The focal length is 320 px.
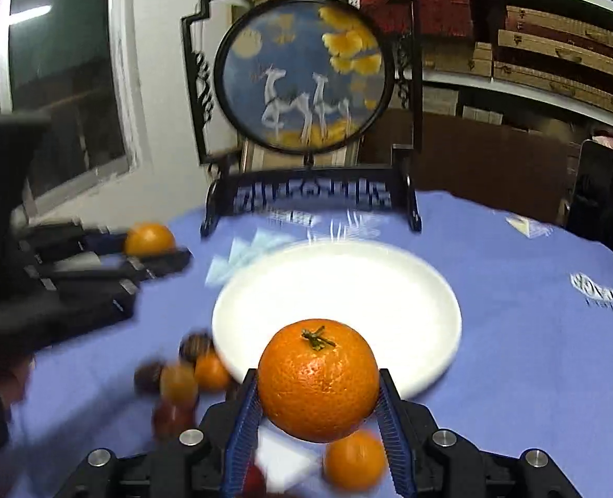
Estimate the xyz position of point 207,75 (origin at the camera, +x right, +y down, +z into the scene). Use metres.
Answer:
(-0.175, -0.312, 0.490)

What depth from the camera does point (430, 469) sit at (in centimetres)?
5.8

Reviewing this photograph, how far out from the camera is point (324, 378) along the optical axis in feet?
0.29

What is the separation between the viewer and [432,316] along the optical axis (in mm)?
316

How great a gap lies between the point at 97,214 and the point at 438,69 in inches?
57.52

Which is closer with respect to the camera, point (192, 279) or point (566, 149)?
point (192, 279)

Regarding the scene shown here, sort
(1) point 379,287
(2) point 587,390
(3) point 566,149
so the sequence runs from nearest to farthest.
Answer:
1. (2) point 587,390
2. (1) point 379,287
3. (3) point 566,149

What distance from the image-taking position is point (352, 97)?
1.627 ft

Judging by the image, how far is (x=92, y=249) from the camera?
178mm

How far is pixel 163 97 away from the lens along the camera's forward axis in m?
1.23

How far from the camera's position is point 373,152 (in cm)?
127.0

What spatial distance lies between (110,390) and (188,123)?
4.555 feet

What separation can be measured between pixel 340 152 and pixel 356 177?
777 mm

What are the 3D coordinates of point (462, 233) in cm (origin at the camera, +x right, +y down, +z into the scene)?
(26.8, -3.4, 51.0)

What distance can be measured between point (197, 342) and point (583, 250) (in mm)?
656

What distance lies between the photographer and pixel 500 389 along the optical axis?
23.8 cm

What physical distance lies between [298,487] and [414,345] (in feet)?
0.58

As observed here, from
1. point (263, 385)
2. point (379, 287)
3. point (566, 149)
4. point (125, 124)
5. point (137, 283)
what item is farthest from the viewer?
point (125, 124)

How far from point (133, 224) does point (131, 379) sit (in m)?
1.21

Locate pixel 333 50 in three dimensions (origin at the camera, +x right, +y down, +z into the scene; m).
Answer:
(0.041, -0.334, 0.459)

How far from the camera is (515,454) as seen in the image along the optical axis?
0.18m

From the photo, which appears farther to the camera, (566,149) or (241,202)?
(566,149)

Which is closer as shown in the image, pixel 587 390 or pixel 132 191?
pixel 587 390
